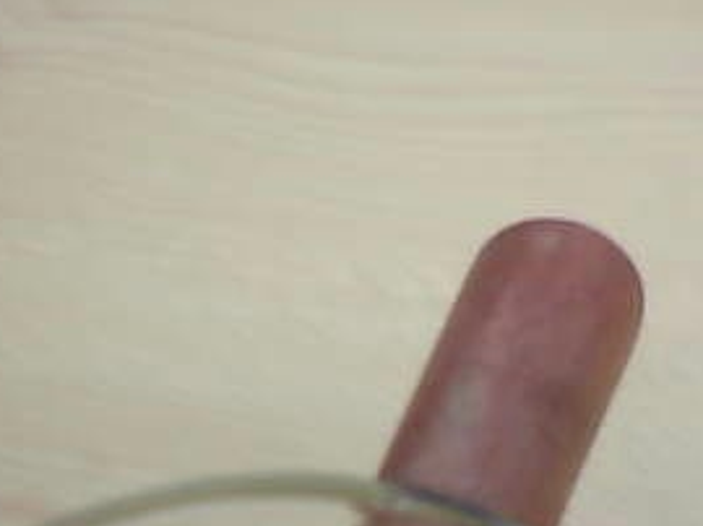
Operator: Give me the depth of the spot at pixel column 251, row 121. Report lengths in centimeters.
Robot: Approx. 23.4 centimeters.
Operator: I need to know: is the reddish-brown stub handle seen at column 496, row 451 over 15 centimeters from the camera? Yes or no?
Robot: No.
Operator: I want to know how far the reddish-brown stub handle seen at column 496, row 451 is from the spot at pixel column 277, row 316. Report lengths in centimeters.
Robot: Approx. 9.4 centimeters.
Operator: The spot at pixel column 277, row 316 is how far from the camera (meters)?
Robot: Approx. 0.187 meters.
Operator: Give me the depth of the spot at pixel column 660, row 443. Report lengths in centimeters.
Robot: Approx. 15.7 centimeters.
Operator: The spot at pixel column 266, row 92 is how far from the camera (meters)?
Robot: Approx. 0.243 meters.
